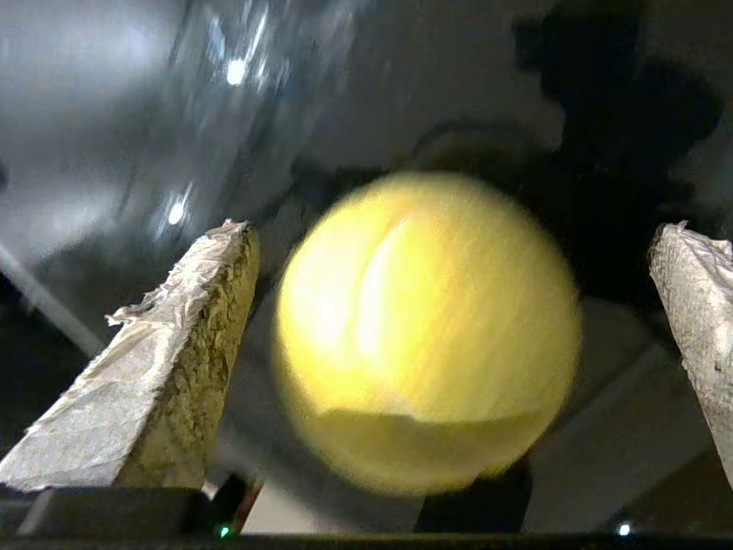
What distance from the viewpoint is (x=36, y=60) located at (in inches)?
6.82

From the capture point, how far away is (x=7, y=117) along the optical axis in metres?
0.186

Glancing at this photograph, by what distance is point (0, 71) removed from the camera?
0.179 meters

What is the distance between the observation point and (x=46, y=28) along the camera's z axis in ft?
0.551

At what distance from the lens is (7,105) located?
7.25 inches

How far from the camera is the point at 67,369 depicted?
15.96 inches

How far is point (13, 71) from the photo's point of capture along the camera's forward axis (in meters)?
0.178
